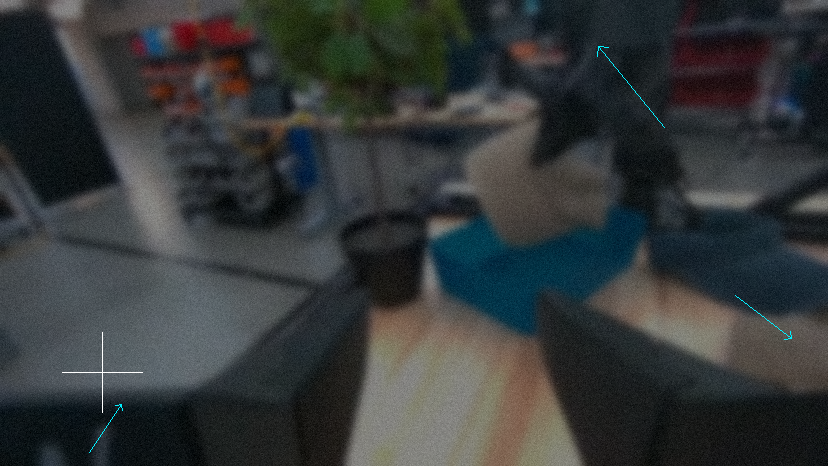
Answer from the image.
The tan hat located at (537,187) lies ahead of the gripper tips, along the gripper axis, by 36.8 centimetres.
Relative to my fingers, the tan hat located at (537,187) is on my right.
